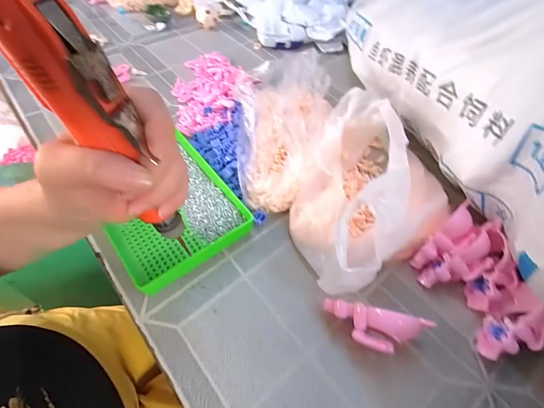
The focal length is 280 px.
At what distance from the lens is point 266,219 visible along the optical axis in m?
0.38

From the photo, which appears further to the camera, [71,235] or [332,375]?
[332,375]

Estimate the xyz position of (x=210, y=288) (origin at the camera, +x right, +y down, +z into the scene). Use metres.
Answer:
(-0.072, 0.098, 0.326)

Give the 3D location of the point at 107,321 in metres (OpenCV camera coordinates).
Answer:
(-0.231, 0.165, 0.395)

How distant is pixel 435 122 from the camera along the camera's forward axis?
1.223 ft

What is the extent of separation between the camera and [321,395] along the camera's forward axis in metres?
0.27

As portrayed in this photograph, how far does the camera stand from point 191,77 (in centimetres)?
56.9

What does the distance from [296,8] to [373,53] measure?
0.27 meters

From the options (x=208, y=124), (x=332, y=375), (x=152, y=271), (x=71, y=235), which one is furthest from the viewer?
(x=208, y=124)

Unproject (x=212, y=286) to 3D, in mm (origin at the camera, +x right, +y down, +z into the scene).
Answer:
(-69, 96, 328)

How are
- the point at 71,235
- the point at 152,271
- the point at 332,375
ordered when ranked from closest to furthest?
the point at 71,235
the point at 332,375
the point at 152,271

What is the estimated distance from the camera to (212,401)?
0.27 meters

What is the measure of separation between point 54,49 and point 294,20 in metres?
0.63

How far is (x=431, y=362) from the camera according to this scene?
0.961ft

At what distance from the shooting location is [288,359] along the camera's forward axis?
11.39 inches

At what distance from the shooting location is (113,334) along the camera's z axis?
38.6 cm

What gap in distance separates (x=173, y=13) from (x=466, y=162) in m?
0.72

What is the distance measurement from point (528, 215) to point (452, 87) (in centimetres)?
16.6

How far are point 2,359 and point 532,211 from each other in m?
0.54

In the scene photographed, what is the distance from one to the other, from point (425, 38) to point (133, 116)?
15.35 inches

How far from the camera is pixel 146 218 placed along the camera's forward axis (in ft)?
0.71

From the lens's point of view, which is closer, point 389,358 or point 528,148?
point 528,148

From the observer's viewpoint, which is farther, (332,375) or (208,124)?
(208,124)
